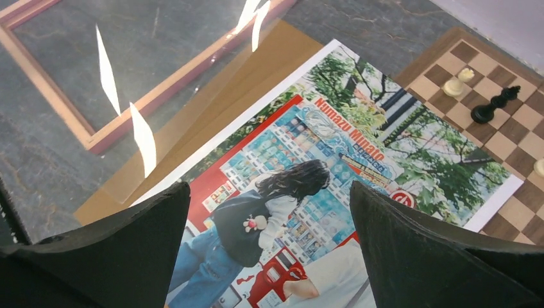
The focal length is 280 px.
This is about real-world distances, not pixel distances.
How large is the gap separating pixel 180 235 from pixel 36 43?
0.54 meters

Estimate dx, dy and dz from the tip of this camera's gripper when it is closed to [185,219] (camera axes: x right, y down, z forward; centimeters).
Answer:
(-4.2, 1.5, -0.9)

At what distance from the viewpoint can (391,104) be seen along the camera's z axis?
0.36 m

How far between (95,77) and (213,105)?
212 millimetres

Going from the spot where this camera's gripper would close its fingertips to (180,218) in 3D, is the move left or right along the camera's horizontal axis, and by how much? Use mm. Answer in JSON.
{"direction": "left", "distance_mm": 43}

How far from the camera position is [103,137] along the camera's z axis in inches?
14.76

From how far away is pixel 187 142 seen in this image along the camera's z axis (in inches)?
14.82

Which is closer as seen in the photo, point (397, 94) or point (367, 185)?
point (367, 185)

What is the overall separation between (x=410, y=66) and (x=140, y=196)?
415 mm

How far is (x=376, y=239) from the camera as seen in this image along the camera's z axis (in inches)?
4.37

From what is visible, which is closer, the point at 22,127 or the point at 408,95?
the point at 408,95

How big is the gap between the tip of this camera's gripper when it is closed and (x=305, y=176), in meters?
0.20

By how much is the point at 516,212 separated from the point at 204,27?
509mm

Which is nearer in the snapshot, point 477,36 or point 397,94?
point 397,94

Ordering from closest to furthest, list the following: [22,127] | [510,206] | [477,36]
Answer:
[510,206] < [22,127] < [477,36]

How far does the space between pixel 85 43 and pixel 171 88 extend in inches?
7.92

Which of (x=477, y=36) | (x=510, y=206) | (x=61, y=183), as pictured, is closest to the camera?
(x=510, y=206)

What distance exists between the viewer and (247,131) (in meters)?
0.37

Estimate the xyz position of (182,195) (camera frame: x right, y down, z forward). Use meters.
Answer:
(-0.044, 0.020, 0.138)

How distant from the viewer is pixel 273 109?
14.91 inches

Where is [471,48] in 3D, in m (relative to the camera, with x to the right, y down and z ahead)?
(0.295, -0.157, 0.403)

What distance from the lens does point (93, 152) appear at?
377mm

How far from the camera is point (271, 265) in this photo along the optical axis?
0.32 m

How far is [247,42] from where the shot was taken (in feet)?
1.40

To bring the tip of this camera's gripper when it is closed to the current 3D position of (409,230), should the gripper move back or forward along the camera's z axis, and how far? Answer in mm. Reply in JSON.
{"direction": "back", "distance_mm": 65}

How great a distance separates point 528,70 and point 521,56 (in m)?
0.03

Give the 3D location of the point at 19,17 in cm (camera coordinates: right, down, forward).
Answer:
(-43.8, -24.0, 48.0)
